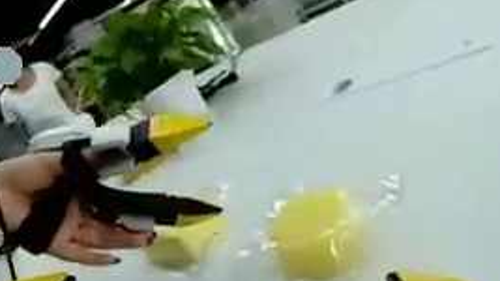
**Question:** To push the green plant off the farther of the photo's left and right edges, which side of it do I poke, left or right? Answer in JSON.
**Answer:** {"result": "left"}

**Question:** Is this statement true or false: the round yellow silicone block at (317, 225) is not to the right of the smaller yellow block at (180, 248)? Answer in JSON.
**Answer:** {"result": "false"}

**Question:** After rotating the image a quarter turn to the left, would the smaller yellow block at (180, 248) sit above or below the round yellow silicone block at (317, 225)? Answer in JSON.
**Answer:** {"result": "below"}

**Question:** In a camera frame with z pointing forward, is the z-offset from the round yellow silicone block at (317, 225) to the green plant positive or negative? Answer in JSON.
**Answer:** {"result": "positive"}

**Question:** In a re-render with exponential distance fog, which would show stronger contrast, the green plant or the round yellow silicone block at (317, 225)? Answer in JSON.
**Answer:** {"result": "the round yellow silicone block"}

